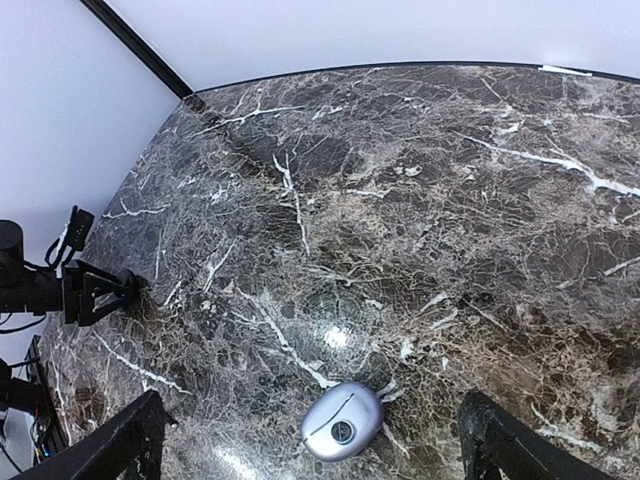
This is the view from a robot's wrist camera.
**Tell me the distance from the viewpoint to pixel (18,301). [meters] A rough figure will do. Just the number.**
0.32

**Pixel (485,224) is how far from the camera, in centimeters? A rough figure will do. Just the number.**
25

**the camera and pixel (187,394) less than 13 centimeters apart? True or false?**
False

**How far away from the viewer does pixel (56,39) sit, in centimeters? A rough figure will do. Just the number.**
52

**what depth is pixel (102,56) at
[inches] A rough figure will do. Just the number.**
24

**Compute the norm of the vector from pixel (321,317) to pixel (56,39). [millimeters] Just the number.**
805

